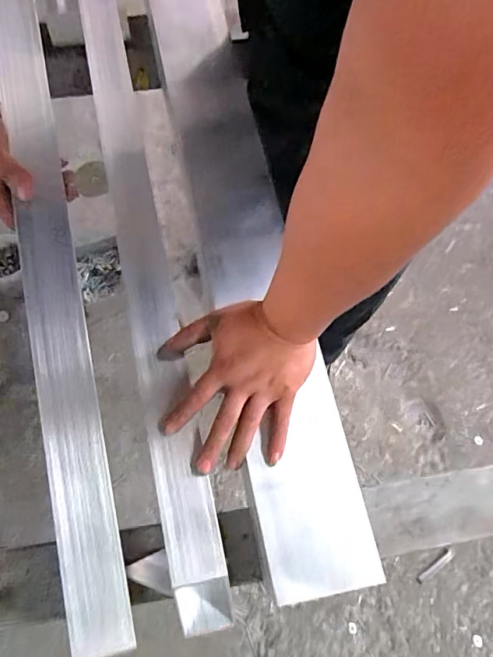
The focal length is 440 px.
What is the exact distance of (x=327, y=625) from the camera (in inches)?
32.38

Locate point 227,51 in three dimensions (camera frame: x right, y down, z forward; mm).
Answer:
(-30, -379, 659)

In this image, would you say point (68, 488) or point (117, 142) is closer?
point (68, 488)

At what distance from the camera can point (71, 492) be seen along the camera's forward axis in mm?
360

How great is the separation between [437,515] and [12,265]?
94.4 cm

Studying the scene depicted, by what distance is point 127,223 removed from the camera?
0.512 meters

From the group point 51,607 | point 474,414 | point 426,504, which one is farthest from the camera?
point 474,414

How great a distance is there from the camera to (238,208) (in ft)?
1.786

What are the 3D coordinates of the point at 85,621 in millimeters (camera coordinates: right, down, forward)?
(-130, 236, 327)

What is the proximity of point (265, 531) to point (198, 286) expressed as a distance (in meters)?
0.259

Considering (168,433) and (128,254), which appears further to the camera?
(128,254)

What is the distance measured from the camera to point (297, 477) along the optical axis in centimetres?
41.4

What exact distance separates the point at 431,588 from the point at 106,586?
2.604ft

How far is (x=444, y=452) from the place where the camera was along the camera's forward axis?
1000 millimetres

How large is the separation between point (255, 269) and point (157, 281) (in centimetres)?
10.9

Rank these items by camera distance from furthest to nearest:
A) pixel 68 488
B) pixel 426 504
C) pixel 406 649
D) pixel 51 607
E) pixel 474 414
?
pixel 474 414
pixel 406 649
pixel 426 504
pixel 51 607
pixel 68 488

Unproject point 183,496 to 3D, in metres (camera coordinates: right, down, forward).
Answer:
(-0.059, 0.157, 0.395)

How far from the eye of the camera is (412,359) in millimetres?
1081

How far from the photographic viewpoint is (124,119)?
57.7 cm

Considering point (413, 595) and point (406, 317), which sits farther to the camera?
point (406, 317)

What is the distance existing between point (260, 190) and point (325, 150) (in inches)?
11.69

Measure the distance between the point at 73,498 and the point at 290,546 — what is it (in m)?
0.198

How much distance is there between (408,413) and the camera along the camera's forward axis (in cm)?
102.8
